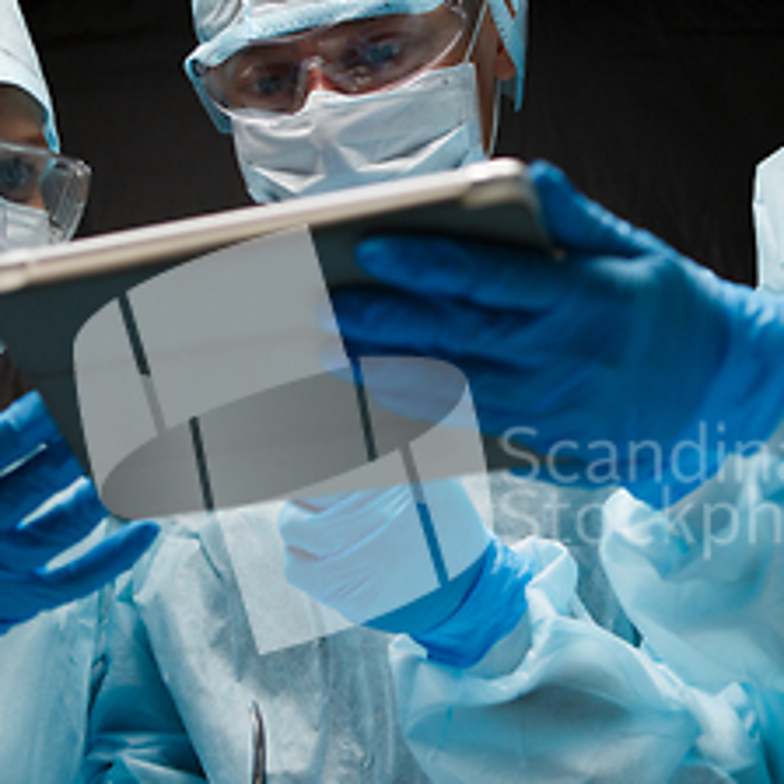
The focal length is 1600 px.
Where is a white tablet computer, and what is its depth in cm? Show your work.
Pixel: (250, 351)
Edge pixels: (26, 372), (544, 246)
Size in the image = sqrt((544 - 26)**2 + (372 - 246)**2) = 533 px
Actual size ~ 21.5 cm
Distance = focal length * actual size / size in the image = 1600 * 21.5 / 533 = 64.5 cm
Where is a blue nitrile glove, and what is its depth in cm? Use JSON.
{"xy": [586, 341], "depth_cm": 62.9}
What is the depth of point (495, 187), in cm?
57.5
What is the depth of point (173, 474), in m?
0.692
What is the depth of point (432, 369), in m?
0.653
